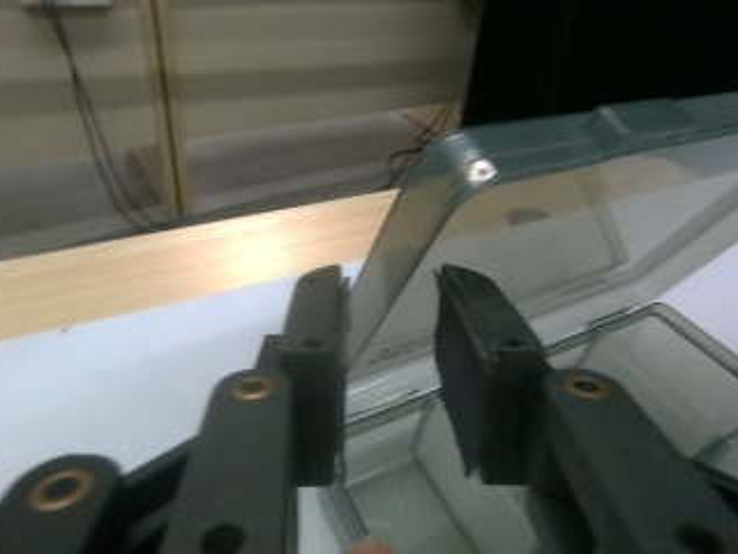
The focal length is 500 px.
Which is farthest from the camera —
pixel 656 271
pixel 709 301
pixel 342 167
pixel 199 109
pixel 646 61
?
pixel 342 167

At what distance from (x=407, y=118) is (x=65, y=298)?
212.4 cm

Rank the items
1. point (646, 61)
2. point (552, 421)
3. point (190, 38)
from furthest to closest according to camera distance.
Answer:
point (190, 38) > point (646, 61) > point (552, 421)

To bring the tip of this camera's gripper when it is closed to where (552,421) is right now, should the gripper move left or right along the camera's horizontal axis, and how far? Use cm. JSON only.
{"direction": "right", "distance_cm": 1.9}

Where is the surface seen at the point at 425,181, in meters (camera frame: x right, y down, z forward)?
(0.010, -0.017, 0.088)

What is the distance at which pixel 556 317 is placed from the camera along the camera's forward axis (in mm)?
231

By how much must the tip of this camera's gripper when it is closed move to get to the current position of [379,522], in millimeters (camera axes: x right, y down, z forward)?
(-1, 88, 80)

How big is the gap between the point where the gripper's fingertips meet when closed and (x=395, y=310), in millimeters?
4

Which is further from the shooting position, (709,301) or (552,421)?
(709,301)

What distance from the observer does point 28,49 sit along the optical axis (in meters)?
1.038

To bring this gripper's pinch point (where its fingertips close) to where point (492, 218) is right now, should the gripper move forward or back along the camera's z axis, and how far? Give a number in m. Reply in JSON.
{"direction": "back", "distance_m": 0.017}

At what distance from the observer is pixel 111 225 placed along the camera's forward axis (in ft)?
4.694

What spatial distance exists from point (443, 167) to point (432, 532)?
0.159 meters

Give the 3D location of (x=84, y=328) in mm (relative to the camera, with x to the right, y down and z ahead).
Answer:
(-146, 27, 247)

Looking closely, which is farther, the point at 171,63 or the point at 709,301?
the point at 171,63

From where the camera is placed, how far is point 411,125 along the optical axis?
2.232 metres

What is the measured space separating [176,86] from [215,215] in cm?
40.6

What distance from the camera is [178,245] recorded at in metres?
0.344

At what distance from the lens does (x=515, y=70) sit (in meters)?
1.290

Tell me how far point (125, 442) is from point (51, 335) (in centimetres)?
7.9

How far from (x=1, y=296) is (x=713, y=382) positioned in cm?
38.3

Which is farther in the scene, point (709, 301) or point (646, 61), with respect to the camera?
point (646, 61)

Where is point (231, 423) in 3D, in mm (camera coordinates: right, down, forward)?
(-17, 18, 62)

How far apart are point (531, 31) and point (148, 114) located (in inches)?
38.80

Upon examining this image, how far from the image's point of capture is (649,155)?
9.9cm

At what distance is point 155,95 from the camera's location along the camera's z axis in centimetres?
125.9

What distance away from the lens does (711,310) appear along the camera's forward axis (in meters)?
0.328
